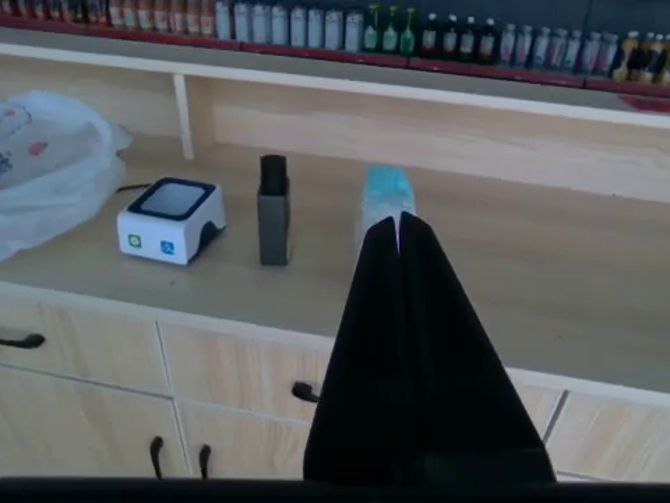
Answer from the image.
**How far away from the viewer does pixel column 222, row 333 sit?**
46.7 cm

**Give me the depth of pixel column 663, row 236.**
65.4 cm

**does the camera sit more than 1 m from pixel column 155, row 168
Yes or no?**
no

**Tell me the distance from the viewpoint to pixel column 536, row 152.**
76.2 cm

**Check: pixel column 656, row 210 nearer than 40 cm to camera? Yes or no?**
no

